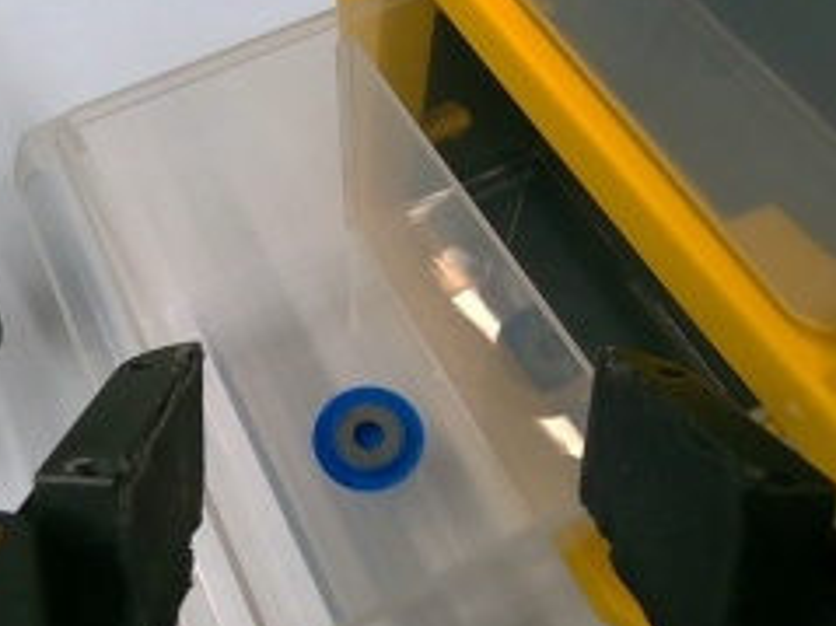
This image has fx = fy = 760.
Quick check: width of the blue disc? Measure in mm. That'd be about 28 mm.
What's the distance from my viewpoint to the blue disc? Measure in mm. The camera is 202 mm from the blue disc.
